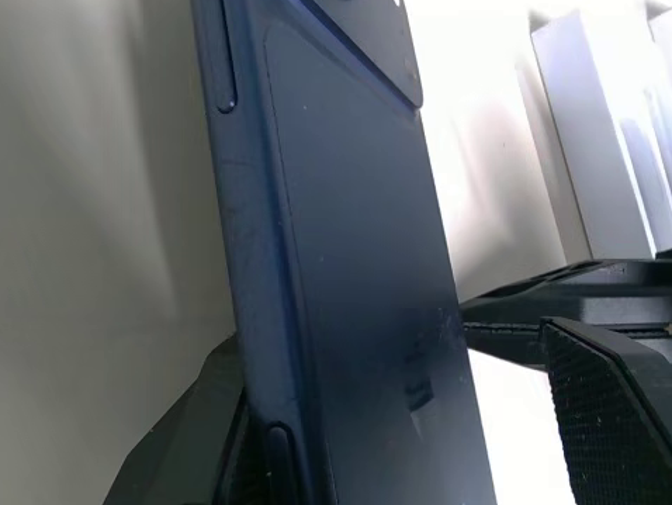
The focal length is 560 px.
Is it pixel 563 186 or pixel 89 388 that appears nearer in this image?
pixel 89 388

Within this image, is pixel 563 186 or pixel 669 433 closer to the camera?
pixel 669 433

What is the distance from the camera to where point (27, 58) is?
9.1cm

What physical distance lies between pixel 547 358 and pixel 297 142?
0.064m

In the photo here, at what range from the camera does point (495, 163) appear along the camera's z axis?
0.647ft

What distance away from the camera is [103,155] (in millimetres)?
95

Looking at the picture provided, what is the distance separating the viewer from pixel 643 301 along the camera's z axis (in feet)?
0.459

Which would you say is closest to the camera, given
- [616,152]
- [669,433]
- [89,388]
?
[669,433]

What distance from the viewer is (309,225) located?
0.259 feet

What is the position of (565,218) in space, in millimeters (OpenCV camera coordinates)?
(98, -14, 230)

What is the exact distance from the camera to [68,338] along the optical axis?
0.281 ft

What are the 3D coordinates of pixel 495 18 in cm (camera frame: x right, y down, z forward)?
(6.4, -9.3, 22.0)

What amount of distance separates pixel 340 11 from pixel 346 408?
82 mm

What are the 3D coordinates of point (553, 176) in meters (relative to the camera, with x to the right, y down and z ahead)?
(0.092, -0.032, 0.230)

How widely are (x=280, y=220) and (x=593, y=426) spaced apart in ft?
0.179

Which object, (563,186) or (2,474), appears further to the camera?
(563,186)

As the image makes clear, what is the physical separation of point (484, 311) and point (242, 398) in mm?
81

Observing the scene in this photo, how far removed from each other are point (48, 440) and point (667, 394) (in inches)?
3.38

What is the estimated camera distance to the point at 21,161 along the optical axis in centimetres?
8.7

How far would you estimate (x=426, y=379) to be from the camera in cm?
11.2

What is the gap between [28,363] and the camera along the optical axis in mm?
82

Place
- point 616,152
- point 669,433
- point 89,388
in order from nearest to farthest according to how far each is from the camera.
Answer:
point 669,433
point 89,388
point 616,152

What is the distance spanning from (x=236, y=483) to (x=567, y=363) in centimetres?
5.8
